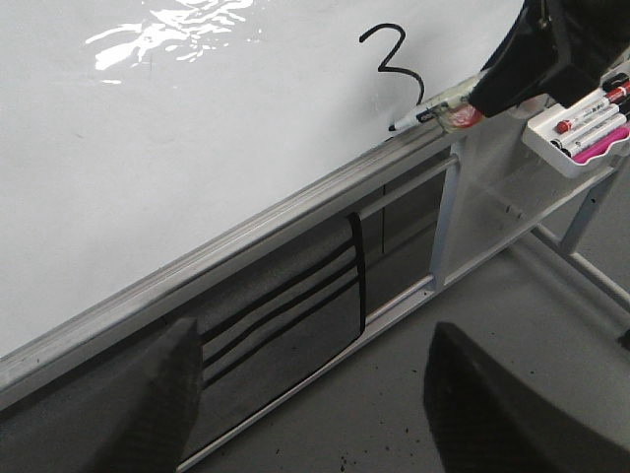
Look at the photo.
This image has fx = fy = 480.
The marker at [454, 98]: left or right of the hand?
Right
how far is the marker at [454, 98] off the gripper line vertically in the hand cam
I need it in m.
0.030 meters up
distance camera the marker at [454, 98]
I need it in m.
0.344 meters
